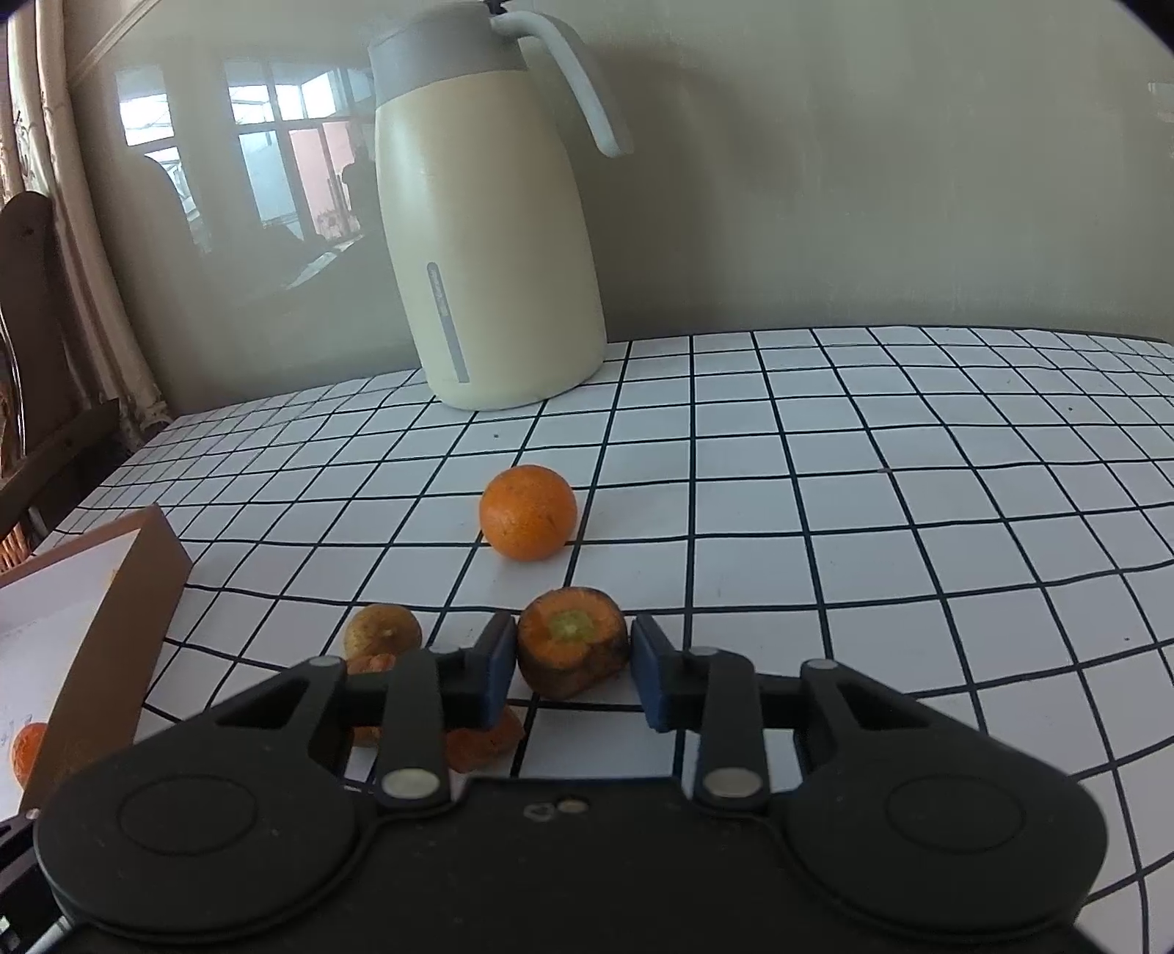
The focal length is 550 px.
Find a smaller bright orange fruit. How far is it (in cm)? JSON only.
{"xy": [527, 505], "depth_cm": 20.8}
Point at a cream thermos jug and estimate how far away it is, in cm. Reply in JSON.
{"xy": [478, 197], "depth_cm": 27.5}
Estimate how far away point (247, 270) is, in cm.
46.6
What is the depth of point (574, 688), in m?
0.138
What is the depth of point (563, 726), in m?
0.156
